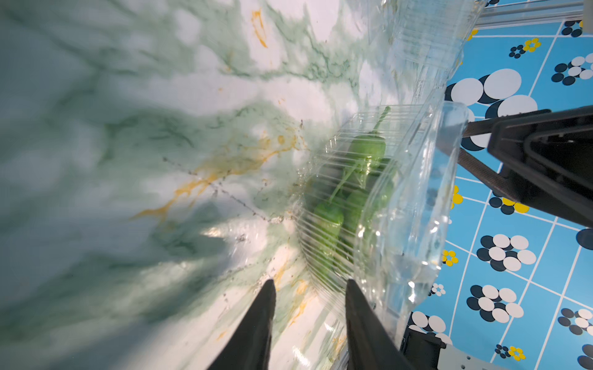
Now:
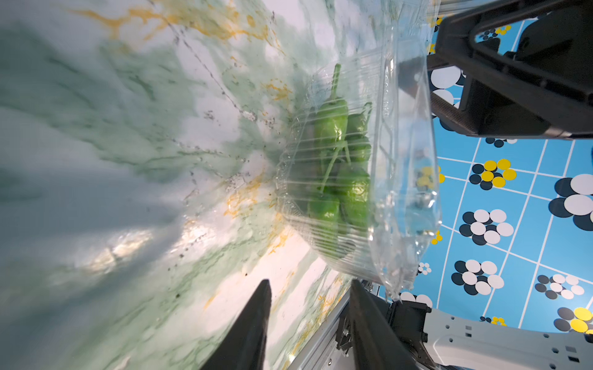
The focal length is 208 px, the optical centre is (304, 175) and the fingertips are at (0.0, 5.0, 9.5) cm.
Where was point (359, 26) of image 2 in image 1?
[381, 86]
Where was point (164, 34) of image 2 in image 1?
[205, 194]
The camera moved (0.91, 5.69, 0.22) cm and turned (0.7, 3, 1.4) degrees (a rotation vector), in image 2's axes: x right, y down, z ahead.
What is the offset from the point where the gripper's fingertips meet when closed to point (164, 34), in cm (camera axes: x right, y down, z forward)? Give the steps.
Match in image 1: (205, 194)
Lens distortion: small
Without the rotation = (205, 194) rotated by (-0.7, -3, -1.4) degrees = (192, 200)
Disparity in y = 200 - 34 = 166 px
Pixels from centre = 200 - 175 = 25 px
Depth = (focal length · move down - pixels from centre · move ahead) / disparity = (208 · 5.69 - 25 · 0.22) / 166 = (1183.52 - 5.5) / 166 = 1178.02 / 166 = 7.1 cm
Right of the camera ≈ -4.8 cm
Down from the camera ≈ -4.5 cm
From the fingertips = (right, down, depth) - fingertips = (-4.8, -4.5, 7.1) - (0.0, 5.0, 9.5) = (-4.8, -9.5, -2.4) cm
Between the fingers? no
